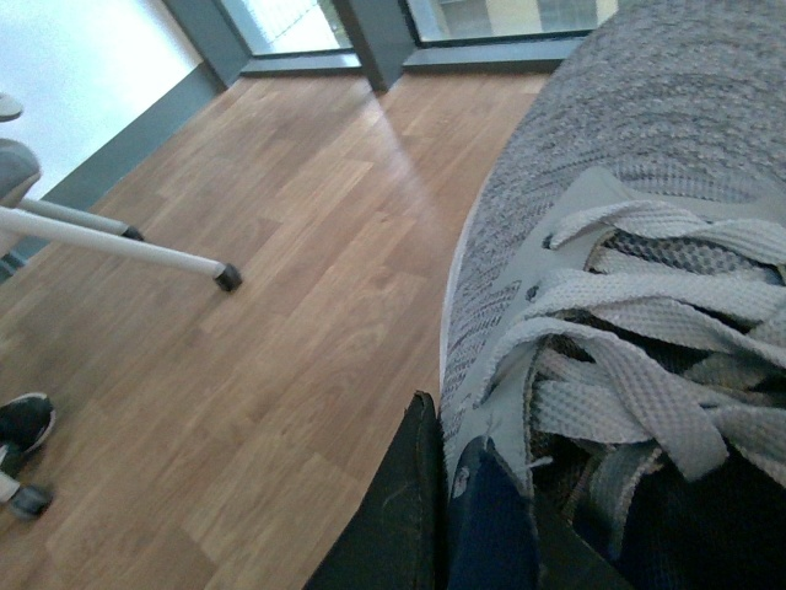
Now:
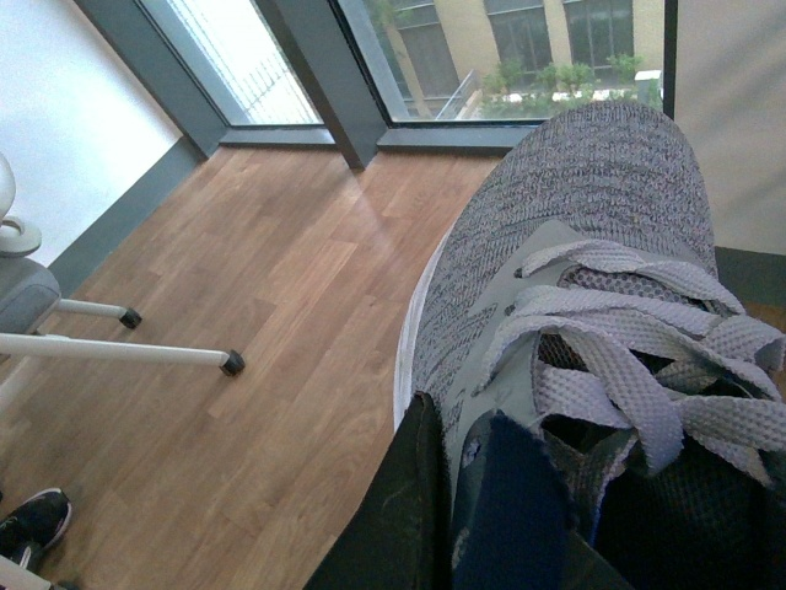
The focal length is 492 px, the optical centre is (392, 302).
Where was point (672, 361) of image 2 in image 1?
on the gripper
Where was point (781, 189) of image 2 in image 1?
out of view
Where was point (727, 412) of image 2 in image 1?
on the gripper
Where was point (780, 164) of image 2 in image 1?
out of view
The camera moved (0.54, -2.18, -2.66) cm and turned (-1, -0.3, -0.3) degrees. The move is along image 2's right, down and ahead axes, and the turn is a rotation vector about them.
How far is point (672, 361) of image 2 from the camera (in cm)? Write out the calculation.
Match in image 1: it moves with the camera, so can't triangulate
Estimated depth ~ 8.3 cm
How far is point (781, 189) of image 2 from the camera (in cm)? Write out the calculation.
Match in image 1: out of view, so can't triangulate
Estimated depth ~ 54.1 cm
